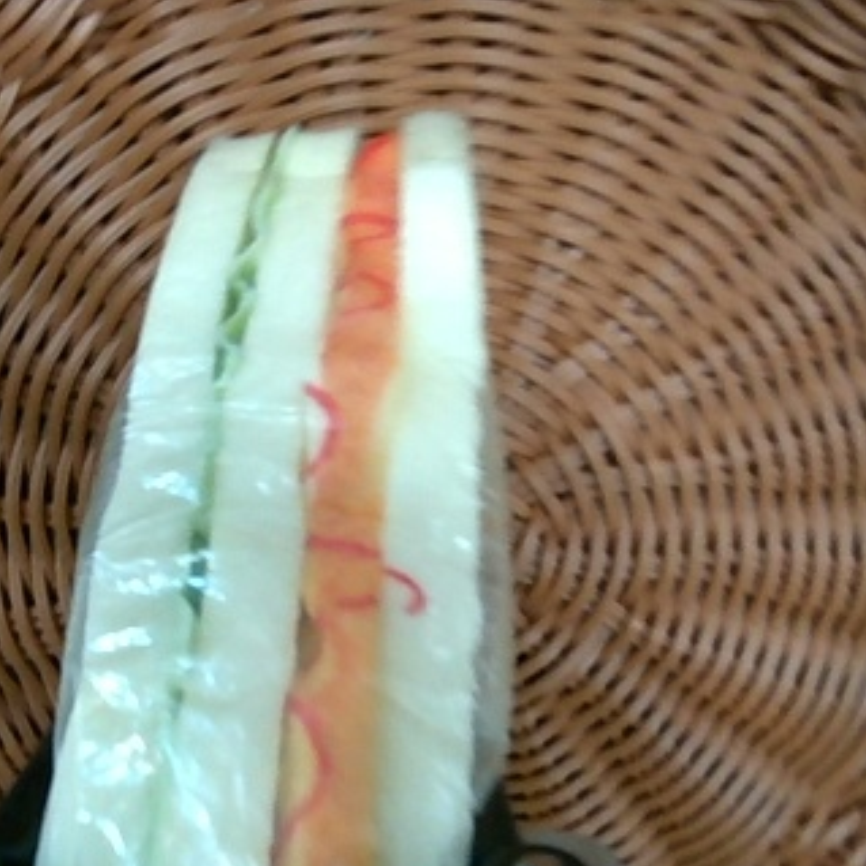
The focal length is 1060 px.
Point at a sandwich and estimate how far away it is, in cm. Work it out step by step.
Pixel: (291, 669)
Edges: (81, 571), (501, 629)
Apparent size = sqrt((501 - 81)**2 + (629 - 571)**2) = 424 px
Real size ~ 5.5 cm
Depth = focal length * real size / apparent size = 1060 * 5.5 / 424 = 13.8 cm
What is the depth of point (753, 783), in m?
0.219
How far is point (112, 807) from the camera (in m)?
0.119
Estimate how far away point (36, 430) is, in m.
0.207
